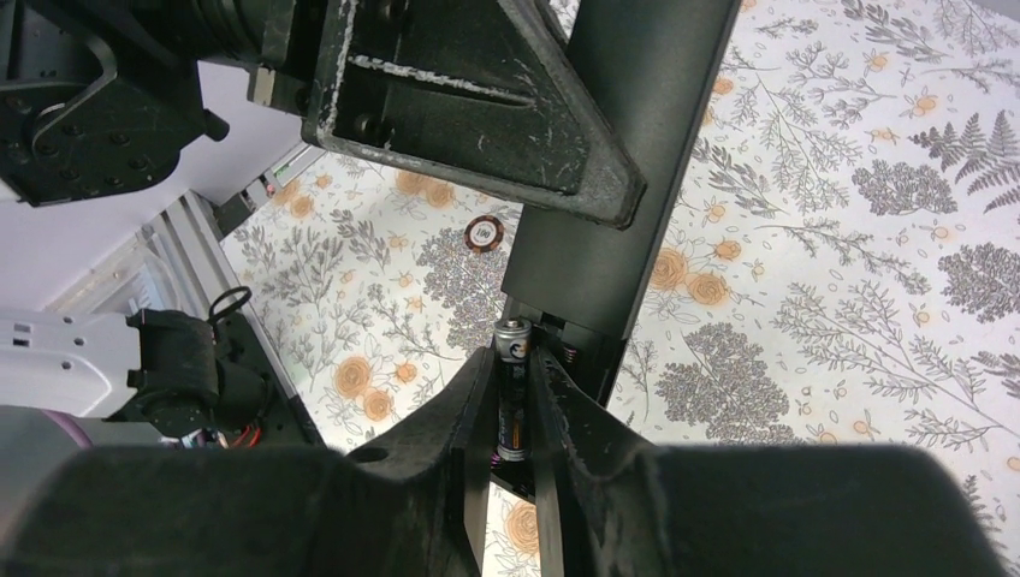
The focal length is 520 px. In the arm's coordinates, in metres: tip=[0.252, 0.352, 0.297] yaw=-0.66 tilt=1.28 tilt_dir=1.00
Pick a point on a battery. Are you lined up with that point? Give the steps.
Battery: at (515, 327)
Spot straight below the gripper: (512, 358)
Gap right in the picture: about 0.005 m
Gap up in the picture: about 0.005 m
Picture right, in the arm's axes = (cos(yaw), sin(yaw)) = (cos(-0.66), sin(-0.66)) = (0.790, -0.613)
Picture up, in the arm's axes = (-sin(yaw), cos(yaw)) = (0.613, 0.790)
Move = gap right * picture right + gap up * picture up = 0.005 * (0.790, -0.613) + 0.005 * (0.613, 0.790) = (0.007, 0.001) m
Goal = tip + move = (0.252, 0.352) + (0.007, 0.001) = (0.259, 0.353) m
Length of the move = sqrt(0.007^2 + 0.001^2) = 0.007 m
Lined up (within 0.02 m)? 0.007 < 0.02, so yes
